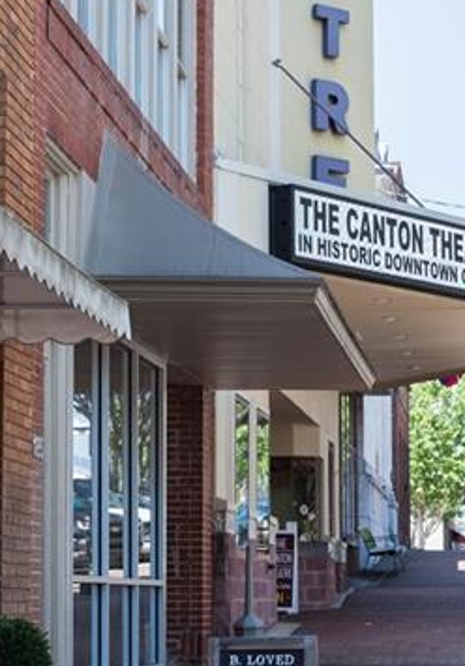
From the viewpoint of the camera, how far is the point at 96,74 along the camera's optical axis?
14.9 metres

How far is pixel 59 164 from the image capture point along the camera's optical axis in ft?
45.9

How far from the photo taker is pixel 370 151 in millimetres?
34555

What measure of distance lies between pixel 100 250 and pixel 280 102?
16.9 metres

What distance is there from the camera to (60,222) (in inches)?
564

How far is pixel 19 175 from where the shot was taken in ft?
40.1

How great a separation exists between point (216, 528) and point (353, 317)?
253 inches

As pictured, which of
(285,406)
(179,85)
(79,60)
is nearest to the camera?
(79,60)

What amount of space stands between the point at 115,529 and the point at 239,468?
8063 mm

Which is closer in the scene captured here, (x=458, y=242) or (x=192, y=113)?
(x=192, y=113)

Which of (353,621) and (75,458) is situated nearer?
(75,458)

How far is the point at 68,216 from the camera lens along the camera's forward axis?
14407 millimetres

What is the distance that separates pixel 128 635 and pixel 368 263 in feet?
24.0

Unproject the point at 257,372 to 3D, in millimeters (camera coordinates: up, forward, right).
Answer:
(-373, 19537, 240)

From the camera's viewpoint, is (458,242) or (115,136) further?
(458,242)

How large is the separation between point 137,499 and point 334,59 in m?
17.8

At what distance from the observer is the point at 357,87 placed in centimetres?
3444

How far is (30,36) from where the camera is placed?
1248cm

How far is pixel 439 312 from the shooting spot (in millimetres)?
26543

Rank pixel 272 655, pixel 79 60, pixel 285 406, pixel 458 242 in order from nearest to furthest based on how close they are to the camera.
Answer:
pixel 272 655
pixel 79 60
pixel 458 242
pixel 285 406

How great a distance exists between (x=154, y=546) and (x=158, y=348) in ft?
6.03

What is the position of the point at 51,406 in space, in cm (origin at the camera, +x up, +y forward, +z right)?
(-49, 1377, -120)

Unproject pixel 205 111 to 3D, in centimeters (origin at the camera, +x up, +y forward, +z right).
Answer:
(222, 2062, -27)
